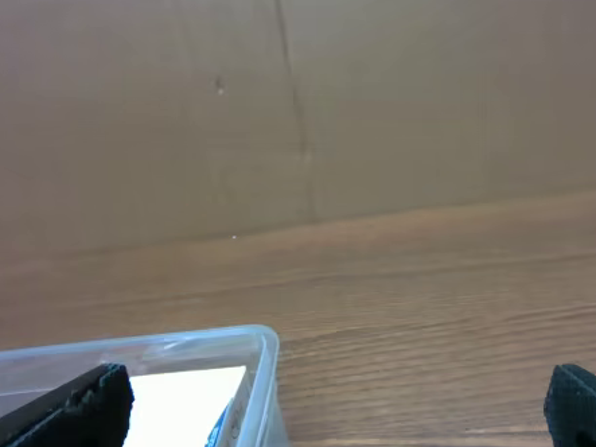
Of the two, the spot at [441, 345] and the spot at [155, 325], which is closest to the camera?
spot at [441, 345]
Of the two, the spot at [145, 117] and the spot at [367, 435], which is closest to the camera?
spot at [367, 435]
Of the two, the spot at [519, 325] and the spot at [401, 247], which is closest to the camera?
spot at [519, 325]
